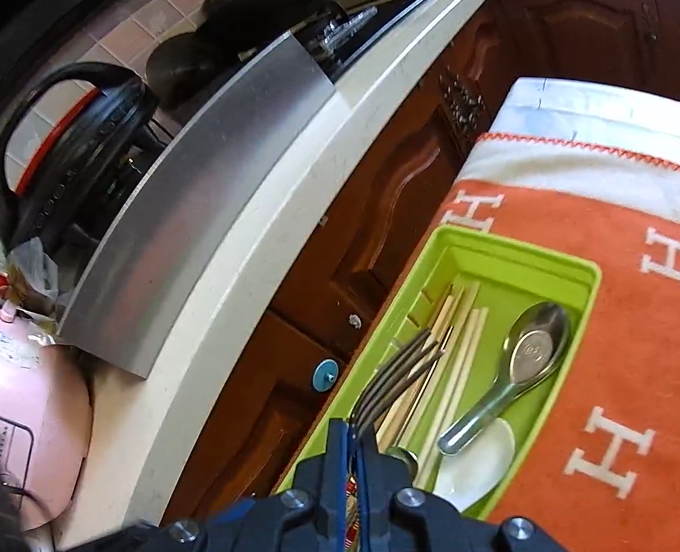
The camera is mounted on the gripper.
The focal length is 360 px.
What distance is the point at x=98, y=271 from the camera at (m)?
Roughly 0.22 metres.
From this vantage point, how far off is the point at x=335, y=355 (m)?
Roughly 0.37 metres.
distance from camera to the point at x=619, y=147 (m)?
Roughly 0.24 metres.
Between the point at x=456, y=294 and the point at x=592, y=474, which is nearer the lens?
The point at x=592, y=474.
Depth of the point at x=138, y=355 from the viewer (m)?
Roughly 0.25 metres.
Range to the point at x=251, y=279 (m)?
Roughly 0.26 metres.
